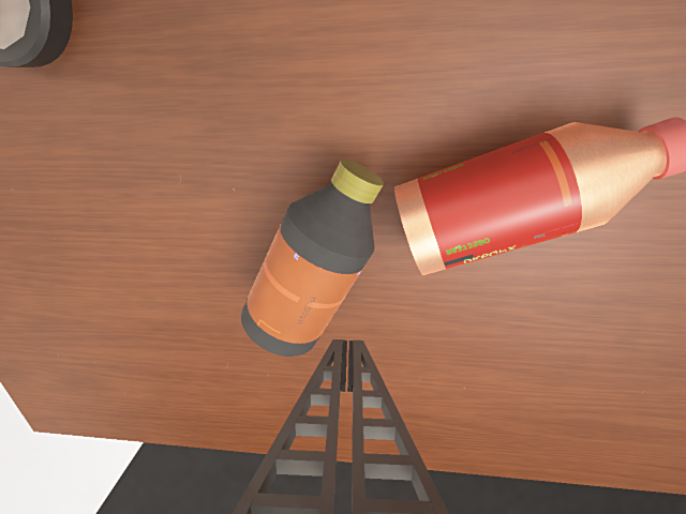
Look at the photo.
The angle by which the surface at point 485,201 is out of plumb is 62°.
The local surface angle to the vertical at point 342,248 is 52°.
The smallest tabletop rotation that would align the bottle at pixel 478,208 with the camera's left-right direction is 23°.
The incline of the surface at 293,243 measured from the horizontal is 35°.
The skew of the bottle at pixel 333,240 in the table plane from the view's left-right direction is 63°.
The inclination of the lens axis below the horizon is 61°.
